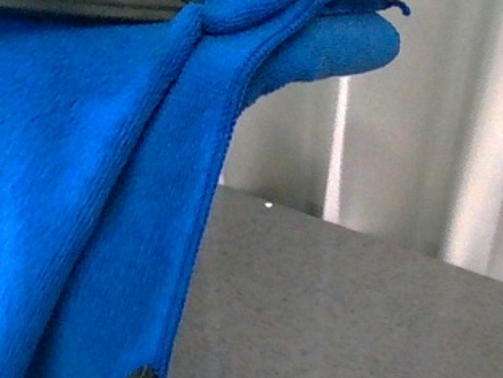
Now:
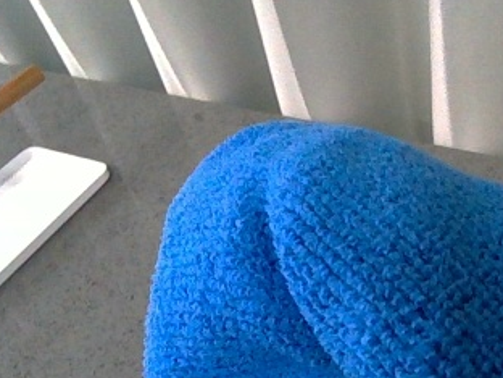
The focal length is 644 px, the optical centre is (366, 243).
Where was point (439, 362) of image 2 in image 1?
moved
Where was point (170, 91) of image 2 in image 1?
hidden
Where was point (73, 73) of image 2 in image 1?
hidden
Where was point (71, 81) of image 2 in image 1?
hidden
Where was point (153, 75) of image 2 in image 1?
hidden
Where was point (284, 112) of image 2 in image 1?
hidden
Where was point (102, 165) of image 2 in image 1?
hidden
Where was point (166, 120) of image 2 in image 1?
hidden
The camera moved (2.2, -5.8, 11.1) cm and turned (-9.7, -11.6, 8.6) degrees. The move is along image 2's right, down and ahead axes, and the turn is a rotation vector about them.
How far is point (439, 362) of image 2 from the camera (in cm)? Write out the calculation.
Match in image 1: it moved, so can't triangulate
Depth ≈ 7.0 cm
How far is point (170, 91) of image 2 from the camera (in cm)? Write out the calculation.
Match in image 1: hidden, so can't triangulate
Depth ≈ 69.1 cm
